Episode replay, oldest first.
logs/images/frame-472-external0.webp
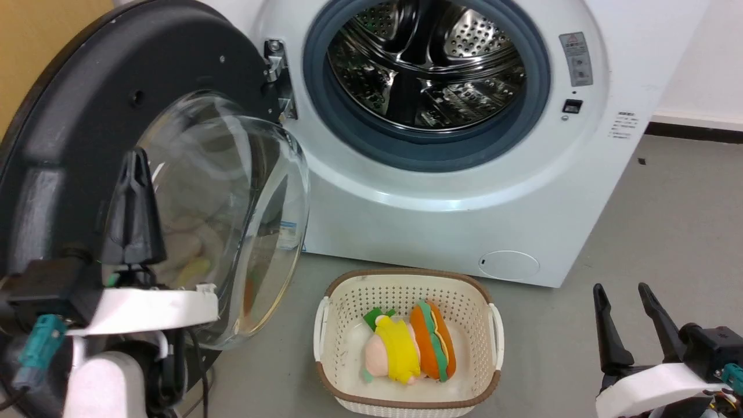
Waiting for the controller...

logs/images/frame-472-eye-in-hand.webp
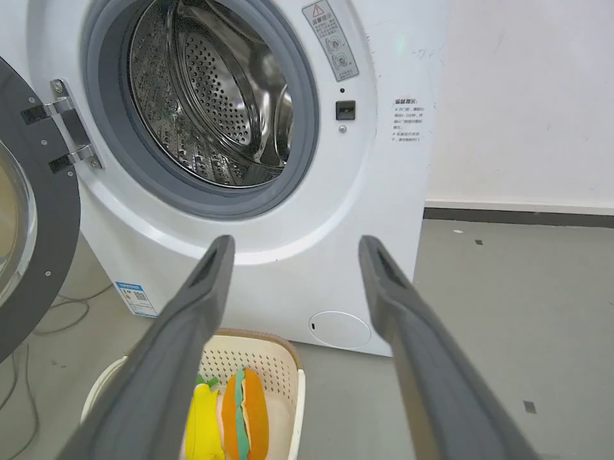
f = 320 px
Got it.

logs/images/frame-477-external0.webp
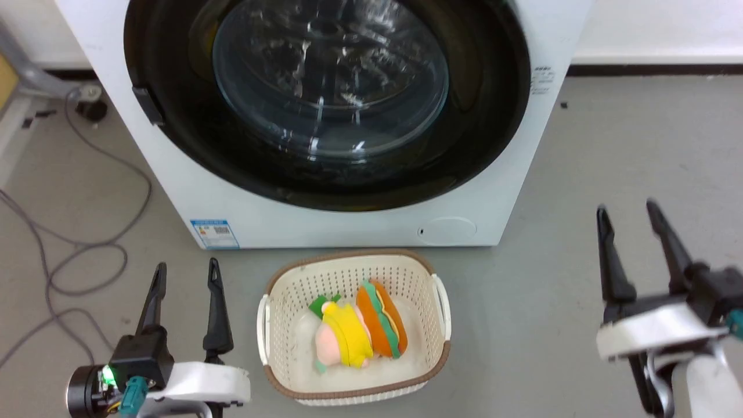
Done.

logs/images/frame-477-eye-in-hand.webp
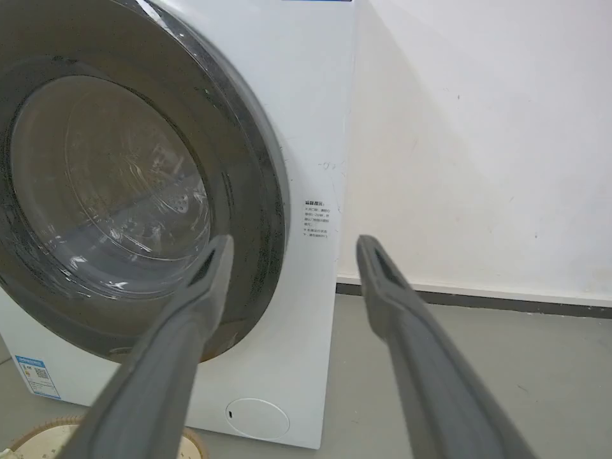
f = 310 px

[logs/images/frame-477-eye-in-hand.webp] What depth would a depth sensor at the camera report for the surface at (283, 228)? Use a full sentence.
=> Along the camera's viewing axis, the surface at (283, 228) is 0.330 metres out.
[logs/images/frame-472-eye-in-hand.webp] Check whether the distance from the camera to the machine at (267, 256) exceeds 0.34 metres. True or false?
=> True.
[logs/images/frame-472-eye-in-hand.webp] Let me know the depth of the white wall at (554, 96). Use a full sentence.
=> The z-distance from the camera to the white wall at (554, 96) is 0.735 metres.
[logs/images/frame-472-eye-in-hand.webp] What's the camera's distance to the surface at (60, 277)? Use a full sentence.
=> The distance between the lens and the surface at (60, 277) is 0.452 metres.
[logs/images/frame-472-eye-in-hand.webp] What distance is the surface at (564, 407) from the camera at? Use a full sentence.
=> The camera is separated from the surface at (564, 407) by 0.527 metres.
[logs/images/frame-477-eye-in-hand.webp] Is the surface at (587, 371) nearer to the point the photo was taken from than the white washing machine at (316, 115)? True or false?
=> False.
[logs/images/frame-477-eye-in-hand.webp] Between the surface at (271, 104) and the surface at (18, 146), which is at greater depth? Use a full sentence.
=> Between the surface at (271, 104) and the surface at (18, 146), the more distant from the lens is the surface at (18, 146).
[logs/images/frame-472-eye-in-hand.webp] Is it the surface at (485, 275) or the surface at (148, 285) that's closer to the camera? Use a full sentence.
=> Comparing how far the surface at (485, 275) and the surface at (148, 285) are from the camera, the nearer is the surface at (148, 285).
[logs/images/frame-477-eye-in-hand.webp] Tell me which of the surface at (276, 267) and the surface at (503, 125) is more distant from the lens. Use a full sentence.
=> Between the surface at (276, 267) and the surface at (503, 125), the object deeper in the scene is the surface at (503, 125).
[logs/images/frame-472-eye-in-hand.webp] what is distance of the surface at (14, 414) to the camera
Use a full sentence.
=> From where the picture was taken, the surface at (14, 414) is about 0.578 metres away.
